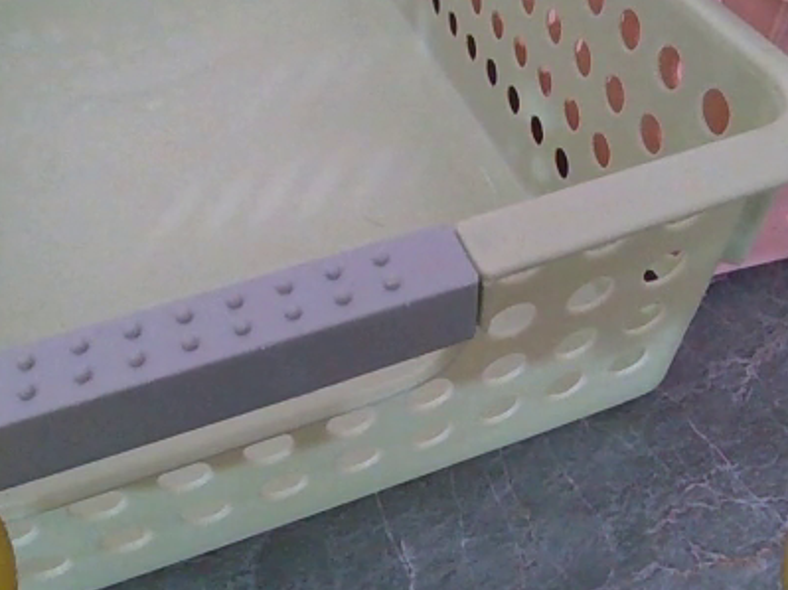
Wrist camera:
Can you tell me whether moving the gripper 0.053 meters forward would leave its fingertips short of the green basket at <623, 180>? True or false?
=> false
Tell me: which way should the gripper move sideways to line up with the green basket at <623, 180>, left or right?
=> right
